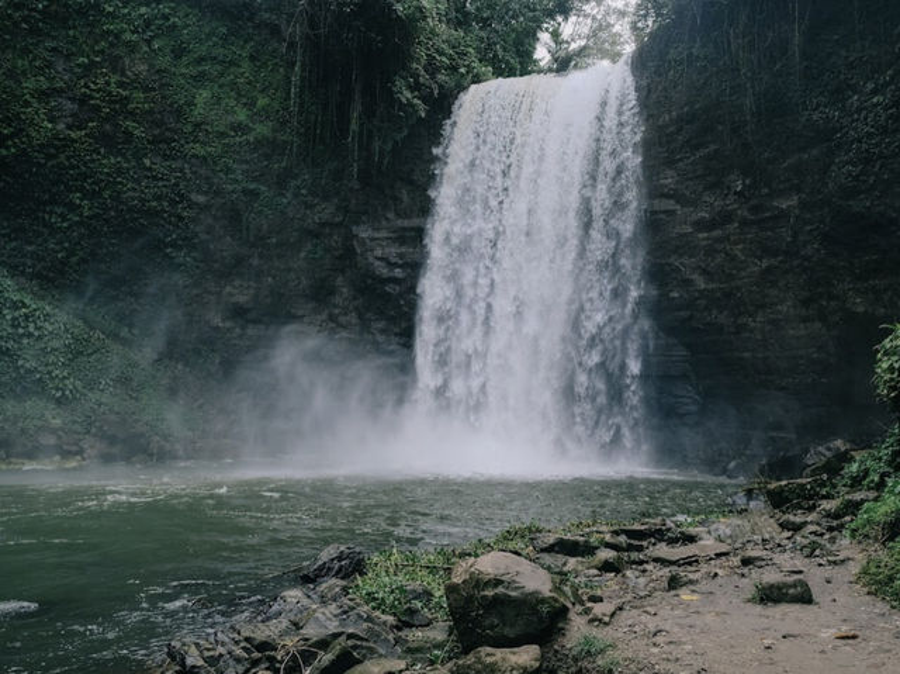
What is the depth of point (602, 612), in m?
4.539
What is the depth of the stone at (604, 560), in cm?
601.6
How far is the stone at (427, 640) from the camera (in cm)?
465.6
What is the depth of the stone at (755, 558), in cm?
576.2
